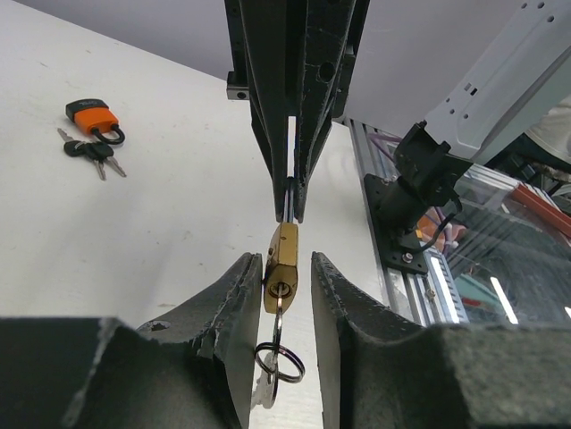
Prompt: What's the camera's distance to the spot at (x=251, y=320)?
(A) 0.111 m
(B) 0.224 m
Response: A

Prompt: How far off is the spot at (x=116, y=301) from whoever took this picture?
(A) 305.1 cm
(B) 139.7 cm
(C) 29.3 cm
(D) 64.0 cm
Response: C

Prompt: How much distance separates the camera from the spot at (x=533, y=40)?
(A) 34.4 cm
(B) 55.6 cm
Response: A

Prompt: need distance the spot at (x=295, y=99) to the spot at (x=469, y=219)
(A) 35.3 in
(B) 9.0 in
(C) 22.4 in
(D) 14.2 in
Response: C

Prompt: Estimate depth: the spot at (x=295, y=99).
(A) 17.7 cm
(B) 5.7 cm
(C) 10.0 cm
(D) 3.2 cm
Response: A

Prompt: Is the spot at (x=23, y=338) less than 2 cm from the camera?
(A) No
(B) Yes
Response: A

